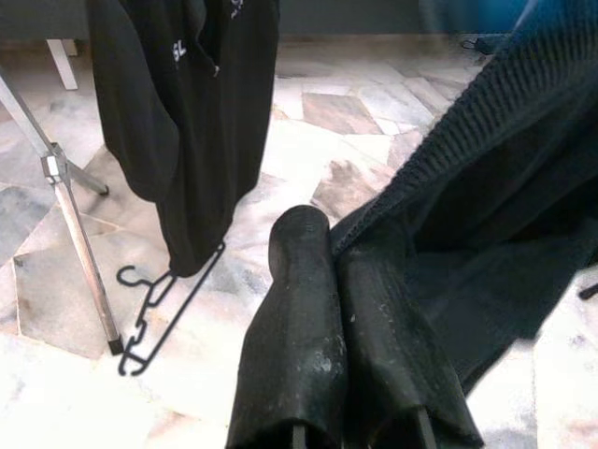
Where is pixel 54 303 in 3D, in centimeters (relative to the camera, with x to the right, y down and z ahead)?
(-50.4, 15.2, 74.7)

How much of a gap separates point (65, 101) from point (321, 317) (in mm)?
1361

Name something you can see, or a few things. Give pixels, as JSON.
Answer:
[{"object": "black hanger", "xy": [154, 312]}]

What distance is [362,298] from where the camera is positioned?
6.3 centimetres

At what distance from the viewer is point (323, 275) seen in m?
0.068

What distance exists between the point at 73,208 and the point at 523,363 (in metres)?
0.966

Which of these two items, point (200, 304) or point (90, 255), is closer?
point (90, 255)

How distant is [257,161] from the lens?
0.875 m

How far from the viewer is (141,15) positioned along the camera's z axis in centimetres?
36.2

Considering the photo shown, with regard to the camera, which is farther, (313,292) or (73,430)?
(73,430)

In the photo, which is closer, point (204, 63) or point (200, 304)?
point (204, 63)

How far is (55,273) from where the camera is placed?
2.580 feet

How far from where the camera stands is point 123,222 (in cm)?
89.1

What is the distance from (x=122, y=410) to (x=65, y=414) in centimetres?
9.1

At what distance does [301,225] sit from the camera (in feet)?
0.274

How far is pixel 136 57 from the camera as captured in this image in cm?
35.5

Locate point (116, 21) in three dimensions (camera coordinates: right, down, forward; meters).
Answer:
(-0.166, -0.182, 0.326)

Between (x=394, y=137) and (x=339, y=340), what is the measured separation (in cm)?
130.2
